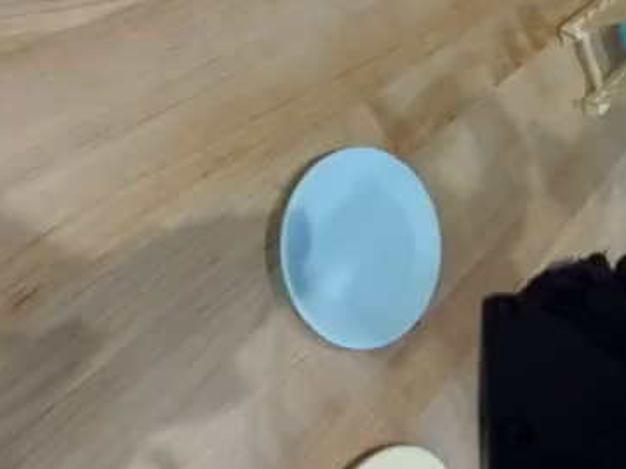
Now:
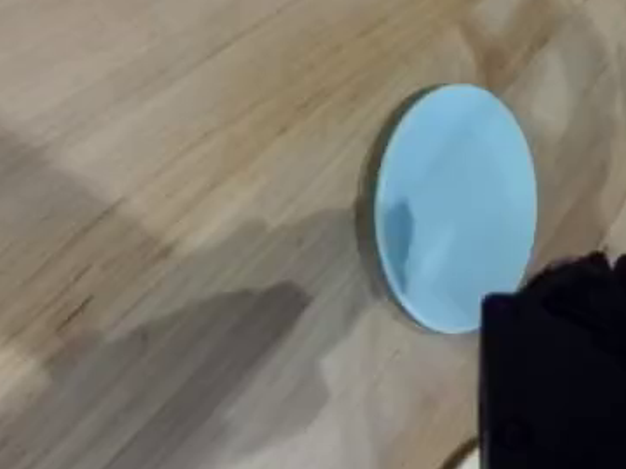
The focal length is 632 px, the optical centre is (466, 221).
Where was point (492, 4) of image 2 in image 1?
[400, 87]
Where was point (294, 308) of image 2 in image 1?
[209, 312]
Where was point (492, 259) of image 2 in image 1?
[394, 293]
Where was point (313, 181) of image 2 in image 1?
[229, 215]
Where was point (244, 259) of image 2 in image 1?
[166, 270]
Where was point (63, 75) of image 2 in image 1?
[34, 129]
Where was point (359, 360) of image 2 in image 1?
[265, 363]
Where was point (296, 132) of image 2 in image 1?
[216, 178]
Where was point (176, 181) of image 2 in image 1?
[114, 208]
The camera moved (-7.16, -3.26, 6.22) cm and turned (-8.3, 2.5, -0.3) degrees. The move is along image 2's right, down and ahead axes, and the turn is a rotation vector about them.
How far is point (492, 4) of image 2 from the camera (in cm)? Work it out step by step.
In image 1: (400, 87)
Lens distortion: small
With the camera's turn undone = (400, 87) rotated by (8.3, -2.5, 0.3) degrees = (369, -14)
Parallax in x = 369 - 492 = -123 px
Pixels from centre = 369 - 466 = -97 px
Depth = (focal length * move right - pixels from centre * move ahead) / parallax = (632 * (-7.16) - (-97) * 6.22) / (-123) = (-4525.12 - (-603.34)) / (-123) = -3921.78 / (-123) = 31.9 cm
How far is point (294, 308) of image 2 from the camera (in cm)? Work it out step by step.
In image 1: (209, 312)
Lens distortion: small
With the camera's turn undone = (209, 312) rotated by (8.3, -2.5, 0.3) degrees = (179, 219)
Parallax in x = 179 - 294 = -115 px
Pixels from centre = 179 - 466 = -287 px
Depth = (focal length * move right - pixels from centre * move ahead) / parallax = (632 * (-7.16) - (-287) * 6.22) / (-115) = (-4525.12 - (-1785.14)) / (-115) = -2739.98 / (-115) = 23.8 cm
